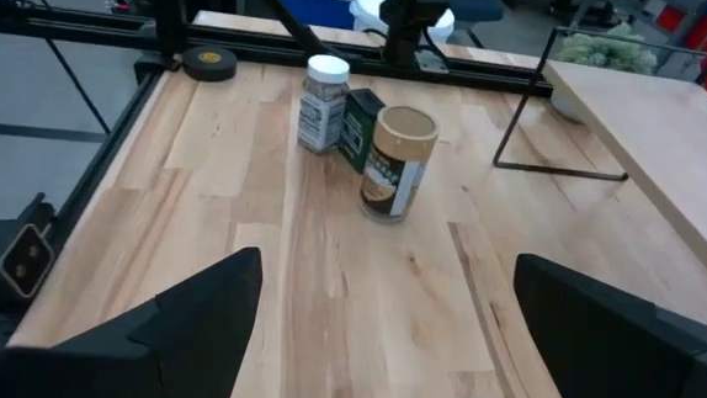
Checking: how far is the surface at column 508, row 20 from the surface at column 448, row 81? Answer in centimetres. ~383.7 centimeters
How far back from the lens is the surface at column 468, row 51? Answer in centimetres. Estimated at 82.5 centimeters.
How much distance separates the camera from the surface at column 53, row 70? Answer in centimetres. 202.1 centimeters from the camera.
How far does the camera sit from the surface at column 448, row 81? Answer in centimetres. Roughly 69.2 centimeters.
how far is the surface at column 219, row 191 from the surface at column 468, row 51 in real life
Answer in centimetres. Around 63.0 centimeters.
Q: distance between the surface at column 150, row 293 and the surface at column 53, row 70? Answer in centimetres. Around 230.4 centimeters, point to point.
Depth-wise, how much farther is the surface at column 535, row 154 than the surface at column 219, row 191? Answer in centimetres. About 15.8 centimeters.
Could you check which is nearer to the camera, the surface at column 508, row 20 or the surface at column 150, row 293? The closer one is the surface at column 150, row 293.
